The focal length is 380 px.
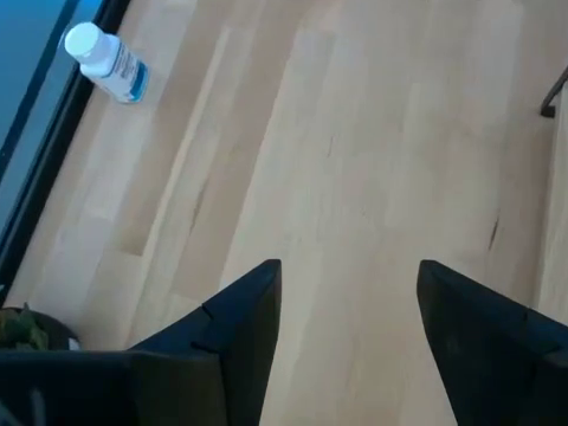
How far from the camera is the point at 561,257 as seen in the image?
26.8 centimetres

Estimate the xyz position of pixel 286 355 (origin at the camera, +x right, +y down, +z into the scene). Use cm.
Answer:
(0.3, 12.9, 34.6)

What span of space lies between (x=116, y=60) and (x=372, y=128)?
11.12 inches

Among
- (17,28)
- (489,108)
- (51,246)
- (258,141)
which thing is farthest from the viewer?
(17,28)

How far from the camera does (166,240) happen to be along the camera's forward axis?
0.41 m

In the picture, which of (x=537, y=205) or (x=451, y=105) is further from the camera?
(x=451, y=105)

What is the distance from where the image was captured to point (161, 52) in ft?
1.59

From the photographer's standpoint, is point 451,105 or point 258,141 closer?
point 451,105

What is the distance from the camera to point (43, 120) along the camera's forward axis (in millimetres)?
493

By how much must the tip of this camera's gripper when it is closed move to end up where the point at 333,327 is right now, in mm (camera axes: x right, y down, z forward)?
(26, 83, 234)

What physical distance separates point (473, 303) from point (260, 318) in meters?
0.04

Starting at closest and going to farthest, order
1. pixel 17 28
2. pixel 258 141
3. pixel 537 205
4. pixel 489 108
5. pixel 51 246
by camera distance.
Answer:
pixel 537 205
pixel 489 108
pixel 258 141
pixel 51 246
pixel 17 28

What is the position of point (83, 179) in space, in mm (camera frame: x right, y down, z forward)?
(-232, -39, 463)

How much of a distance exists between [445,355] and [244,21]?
46.9 centimetres

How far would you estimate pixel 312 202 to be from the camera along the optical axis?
0.38 metres

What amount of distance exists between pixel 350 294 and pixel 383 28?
0.941 feet

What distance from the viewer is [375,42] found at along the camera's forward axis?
0.41 meters

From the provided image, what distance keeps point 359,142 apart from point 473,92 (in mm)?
123

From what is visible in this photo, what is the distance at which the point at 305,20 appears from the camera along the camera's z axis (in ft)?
1.45

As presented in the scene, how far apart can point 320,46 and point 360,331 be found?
0.31 m

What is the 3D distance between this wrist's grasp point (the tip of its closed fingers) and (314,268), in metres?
0.26

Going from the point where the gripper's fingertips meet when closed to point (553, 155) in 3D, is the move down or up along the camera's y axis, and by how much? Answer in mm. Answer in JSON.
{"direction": "up", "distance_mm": 67}

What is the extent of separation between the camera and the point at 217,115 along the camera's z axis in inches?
17.22

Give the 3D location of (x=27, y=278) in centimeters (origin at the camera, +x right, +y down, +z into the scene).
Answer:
(-28.3, 7.3, 44.5)

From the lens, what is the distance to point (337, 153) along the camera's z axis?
38.6 cm

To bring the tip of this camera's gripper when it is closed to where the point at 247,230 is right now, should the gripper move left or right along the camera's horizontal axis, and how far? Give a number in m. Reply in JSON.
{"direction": "left", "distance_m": 0.054}

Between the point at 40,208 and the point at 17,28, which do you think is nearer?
the point at 40,208
